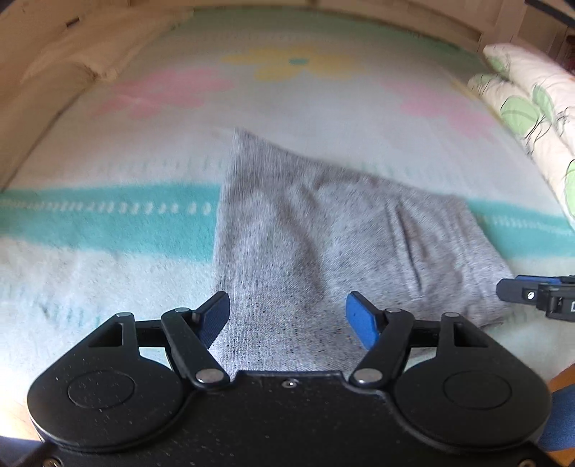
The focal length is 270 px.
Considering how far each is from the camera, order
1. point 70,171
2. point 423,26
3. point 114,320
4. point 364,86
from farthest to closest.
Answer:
point 423,26 > point 364,86 > point 70,171 > point 114,320

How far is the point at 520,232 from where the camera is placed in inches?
13.24

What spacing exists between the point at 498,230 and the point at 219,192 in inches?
16.31

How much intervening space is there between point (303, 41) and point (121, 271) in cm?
81.4

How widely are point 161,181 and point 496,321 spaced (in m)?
0.454

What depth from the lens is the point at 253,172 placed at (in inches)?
12.60

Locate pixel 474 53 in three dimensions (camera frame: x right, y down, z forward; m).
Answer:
(1.005, -1.037, 0.952)

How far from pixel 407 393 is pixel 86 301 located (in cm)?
29.5

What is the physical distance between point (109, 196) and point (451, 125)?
2.136 ft

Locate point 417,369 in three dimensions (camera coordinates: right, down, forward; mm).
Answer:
(34, 35, 61)

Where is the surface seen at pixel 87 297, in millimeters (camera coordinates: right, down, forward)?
(-215, 60, 218)

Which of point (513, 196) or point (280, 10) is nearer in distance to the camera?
point (513, 196)

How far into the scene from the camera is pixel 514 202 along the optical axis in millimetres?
374

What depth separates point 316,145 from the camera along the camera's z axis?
377 millimetres

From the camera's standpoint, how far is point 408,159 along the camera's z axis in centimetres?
38.5

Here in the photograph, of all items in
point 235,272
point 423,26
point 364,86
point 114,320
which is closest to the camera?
point 114,320

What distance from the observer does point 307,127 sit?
0.405 meters

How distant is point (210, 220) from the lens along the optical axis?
0.938ft

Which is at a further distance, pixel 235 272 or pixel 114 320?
pixel 235 272

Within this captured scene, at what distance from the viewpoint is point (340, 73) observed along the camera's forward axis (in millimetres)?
548

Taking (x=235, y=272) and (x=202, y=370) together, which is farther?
(x=235, y=272)

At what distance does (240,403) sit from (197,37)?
100.0cm

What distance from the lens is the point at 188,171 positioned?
32.2cm
